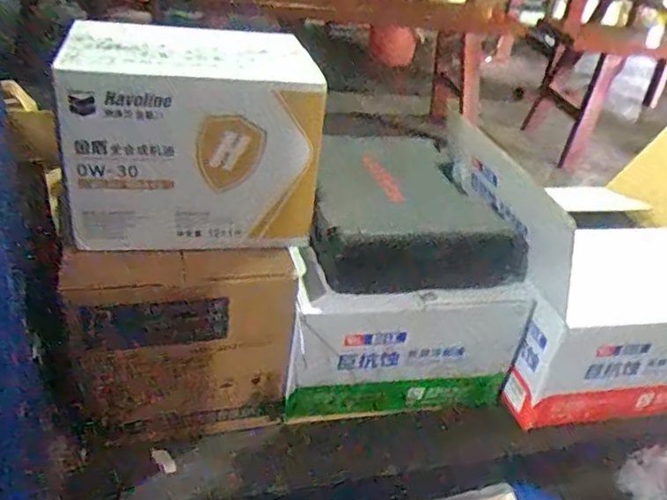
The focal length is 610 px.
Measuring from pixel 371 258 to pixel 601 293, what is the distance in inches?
16.34

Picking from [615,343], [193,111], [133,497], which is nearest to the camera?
[193,111]

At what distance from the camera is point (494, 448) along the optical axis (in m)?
1.132

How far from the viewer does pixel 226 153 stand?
0.844 meters

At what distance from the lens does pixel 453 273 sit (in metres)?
1.055

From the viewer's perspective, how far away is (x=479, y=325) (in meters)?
1.038

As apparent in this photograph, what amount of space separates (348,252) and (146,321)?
328 millimetres

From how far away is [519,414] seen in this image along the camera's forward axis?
1.105 meters

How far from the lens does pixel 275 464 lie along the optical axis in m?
1.014

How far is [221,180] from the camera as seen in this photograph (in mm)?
868

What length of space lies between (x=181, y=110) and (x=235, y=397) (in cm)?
45.9

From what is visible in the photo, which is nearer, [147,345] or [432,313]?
[147,345]

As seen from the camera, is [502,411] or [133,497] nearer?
[133,497]

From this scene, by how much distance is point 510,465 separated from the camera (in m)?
1.127

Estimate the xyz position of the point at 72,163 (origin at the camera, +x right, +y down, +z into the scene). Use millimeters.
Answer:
(-344, -114, 800)

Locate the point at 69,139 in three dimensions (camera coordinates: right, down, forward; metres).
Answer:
(-0.340, -0.142, 0.778)

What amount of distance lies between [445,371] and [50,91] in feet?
2.486

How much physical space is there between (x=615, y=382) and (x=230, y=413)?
2.263ft

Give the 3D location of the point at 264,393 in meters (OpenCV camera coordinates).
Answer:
(-0.112, 0.232, 0.983)

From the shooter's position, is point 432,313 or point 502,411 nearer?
point 432,313

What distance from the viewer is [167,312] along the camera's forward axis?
83.9 cm

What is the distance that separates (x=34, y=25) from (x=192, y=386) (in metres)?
0.544

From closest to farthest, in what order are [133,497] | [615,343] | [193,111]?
[193,111] < [133,497] < [615,343]
